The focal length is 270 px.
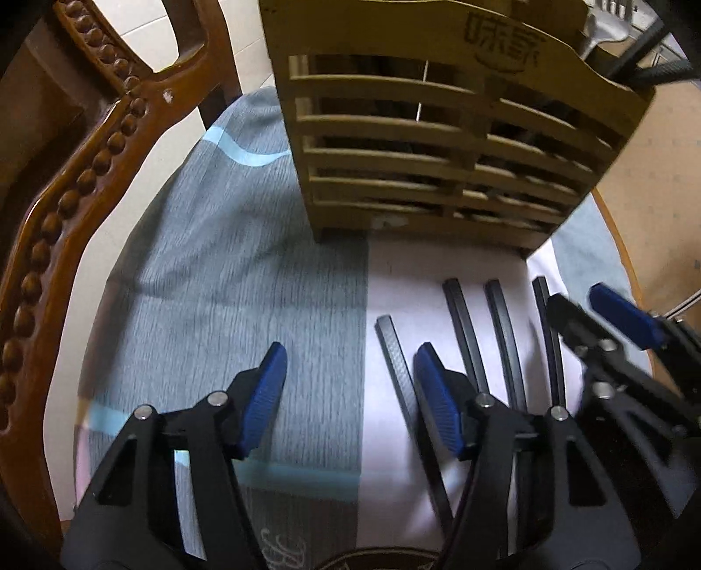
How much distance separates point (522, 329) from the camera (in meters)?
0.124

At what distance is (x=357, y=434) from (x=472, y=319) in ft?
0.262

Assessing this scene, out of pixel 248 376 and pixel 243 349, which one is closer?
pixel 248 376

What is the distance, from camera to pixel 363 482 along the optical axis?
94 millimetres

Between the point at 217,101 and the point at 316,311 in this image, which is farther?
the point at 217,101

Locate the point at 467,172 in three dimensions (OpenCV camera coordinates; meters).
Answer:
(0.047, -0.043, 0.096)

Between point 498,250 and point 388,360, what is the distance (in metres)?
0.095

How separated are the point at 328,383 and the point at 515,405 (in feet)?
0.309

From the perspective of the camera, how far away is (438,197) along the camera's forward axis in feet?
0.367

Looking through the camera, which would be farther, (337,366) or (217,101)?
(217,101)

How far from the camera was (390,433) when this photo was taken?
10.4 centimetres

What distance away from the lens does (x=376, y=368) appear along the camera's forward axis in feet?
0.389

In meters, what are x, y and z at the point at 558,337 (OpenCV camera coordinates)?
(0.119, 0.034, 0.119)

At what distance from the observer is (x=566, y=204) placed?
0.099 meters

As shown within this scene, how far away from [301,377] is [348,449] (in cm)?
4.0

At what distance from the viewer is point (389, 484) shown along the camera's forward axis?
0.304ft

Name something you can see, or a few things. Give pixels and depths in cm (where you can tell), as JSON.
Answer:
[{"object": "brown carved chair", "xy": [87, 145]}, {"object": "wooden slatted holder", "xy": [437, 145], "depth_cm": 8.7}]

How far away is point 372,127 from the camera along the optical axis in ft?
0.271
